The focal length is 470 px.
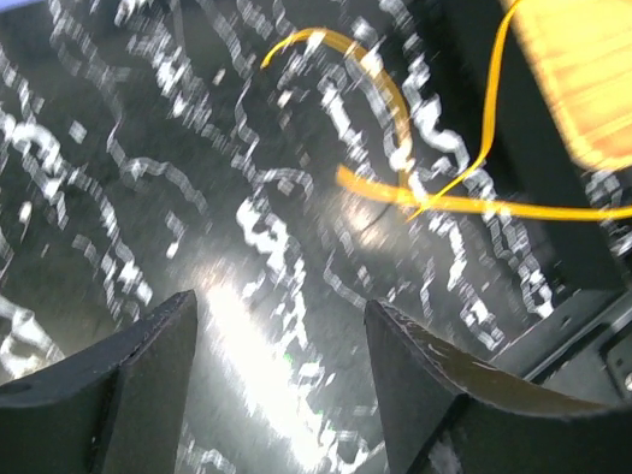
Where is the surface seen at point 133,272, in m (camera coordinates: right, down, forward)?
(-0.117, 0.023, 0.292)

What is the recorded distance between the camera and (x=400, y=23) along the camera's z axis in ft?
1.276

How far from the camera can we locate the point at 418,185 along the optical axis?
37.6cm

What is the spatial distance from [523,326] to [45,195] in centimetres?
37.3

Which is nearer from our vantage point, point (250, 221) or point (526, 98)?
point (250, 221)

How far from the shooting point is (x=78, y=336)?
0.276 meters

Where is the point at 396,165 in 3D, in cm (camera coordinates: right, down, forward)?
(6.2, -5.6, 37.1)

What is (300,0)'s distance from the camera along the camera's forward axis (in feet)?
1.176

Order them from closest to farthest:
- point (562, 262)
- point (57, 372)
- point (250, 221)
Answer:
point (57, 372) → point (250, 221) → point (562, 262)

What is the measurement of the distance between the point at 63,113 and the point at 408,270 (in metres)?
0.264

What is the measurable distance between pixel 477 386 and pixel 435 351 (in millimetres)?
19

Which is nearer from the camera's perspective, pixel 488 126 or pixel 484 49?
pixel 484 49

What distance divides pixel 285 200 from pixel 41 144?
0.528 ft

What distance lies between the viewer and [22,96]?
28.1 cm

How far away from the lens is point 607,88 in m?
0.403

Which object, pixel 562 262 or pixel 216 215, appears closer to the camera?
pixel 216 215

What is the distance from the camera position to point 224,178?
32.1cm

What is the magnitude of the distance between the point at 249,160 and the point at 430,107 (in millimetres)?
160

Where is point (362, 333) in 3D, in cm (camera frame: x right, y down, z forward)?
(3.4, 7.1, 34.4)

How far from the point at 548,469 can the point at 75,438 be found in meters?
0.061

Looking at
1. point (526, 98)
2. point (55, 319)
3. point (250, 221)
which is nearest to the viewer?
point (55, 319)

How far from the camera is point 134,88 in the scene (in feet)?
1.004

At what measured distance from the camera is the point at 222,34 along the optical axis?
0.333 meters
